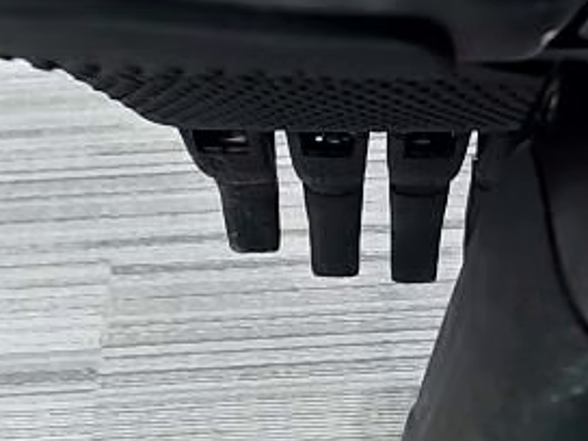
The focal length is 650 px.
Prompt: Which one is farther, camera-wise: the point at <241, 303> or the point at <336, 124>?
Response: point at <241, 303>

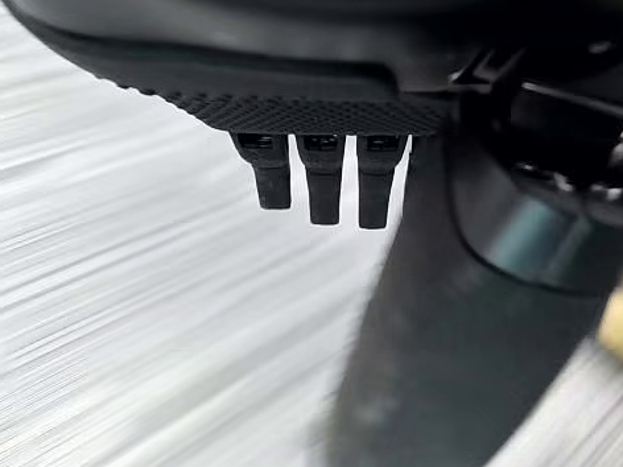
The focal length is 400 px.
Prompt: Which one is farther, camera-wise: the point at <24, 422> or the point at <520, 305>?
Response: point at <24, 422>

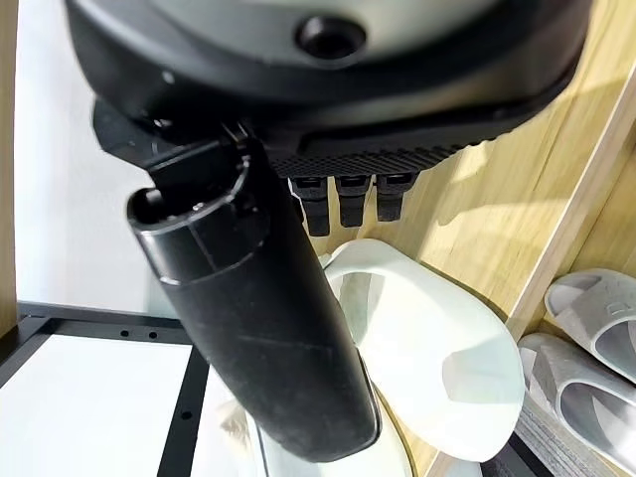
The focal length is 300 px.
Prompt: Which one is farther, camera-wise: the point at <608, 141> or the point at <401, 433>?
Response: point at <401, 433>

